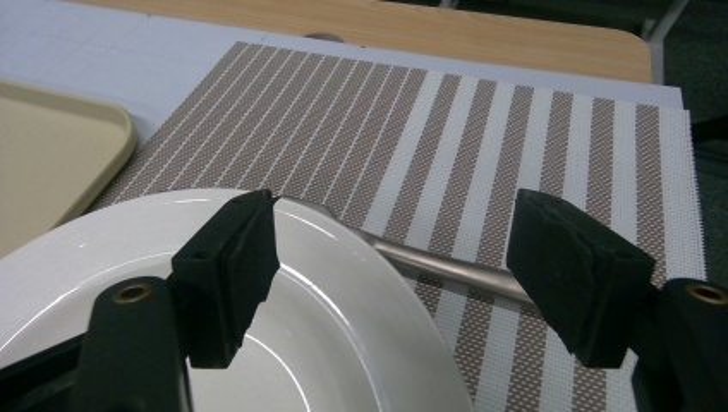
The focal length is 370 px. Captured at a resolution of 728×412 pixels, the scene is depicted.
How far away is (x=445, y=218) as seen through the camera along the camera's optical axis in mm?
187

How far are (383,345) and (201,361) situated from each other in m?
0.066

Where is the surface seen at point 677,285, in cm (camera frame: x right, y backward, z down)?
(5.6, -6.5, 1.4)

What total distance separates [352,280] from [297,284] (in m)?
0.023

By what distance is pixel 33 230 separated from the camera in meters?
0.196

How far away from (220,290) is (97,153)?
21.1 cm

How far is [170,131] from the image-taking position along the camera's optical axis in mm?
237

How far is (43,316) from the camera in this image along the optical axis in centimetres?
14.4

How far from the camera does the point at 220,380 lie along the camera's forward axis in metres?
0.146

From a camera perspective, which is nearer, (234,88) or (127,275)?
(127,275)

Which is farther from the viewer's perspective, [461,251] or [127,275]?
[461,251]

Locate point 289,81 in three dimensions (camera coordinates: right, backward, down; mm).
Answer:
(-51, -255, -85)

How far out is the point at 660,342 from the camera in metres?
0.064

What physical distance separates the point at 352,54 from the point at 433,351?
216 mm

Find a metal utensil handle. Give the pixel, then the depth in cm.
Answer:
(447, 265), 16.9 cm

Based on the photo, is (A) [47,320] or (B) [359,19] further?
(B) [359,19]

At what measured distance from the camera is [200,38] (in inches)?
11.55

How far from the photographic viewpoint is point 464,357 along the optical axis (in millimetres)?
152
